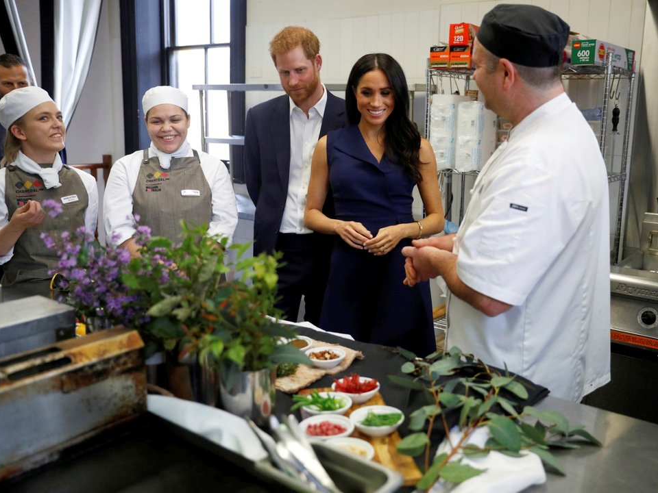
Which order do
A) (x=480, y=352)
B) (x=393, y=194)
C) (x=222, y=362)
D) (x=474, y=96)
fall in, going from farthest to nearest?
(x=474, y=96), (x=393, y=194), (x=480, y=352), (x=222, y=362)

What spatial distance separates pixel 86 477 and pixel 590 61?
89.7 inches

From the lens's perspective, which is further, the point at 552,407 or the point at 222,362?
the point at 552,407

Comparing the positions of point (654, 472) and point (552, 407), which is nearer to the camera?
point (654, 472)

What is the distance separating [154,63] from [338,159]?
3711 mm

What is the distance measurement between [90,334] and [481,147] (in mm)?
2182

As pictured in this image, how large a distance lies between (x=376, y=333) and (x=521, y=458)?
130 centimetres

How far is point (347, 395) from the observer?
4.00 ft

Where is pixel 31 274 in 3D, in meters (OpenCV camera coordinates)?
(-1.03, 0.10, 2.23)

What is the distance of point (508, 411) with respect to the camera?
1146 millimetres

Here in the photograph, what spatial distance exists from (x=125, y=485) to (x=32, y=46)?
5830mm

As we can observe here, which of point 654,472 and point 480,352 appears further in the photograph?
point 480,352

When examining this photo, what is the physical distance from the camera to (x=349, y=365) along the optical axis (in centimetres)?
142

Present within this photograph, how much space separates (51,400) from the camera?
902 millimetres

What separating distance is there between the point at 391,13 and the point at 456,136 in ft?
4.13

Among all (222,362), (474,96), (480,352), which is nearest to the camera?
(222,362)

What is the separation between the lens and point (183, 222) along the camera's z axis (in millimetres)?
1058

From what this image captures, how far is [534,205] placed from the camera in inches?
53.7

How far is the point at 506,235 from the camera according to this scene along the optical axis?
1362mm

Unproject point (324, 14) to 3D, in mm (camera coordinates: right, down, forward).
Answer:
(-28, -1475, 4090)

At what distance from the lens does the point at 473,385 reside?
121 centimetres

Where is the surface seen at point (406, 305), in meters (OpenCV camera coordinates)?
(0.28, 0.21, 2.32)

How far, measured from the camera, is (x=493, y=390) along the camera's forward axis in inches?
47.9
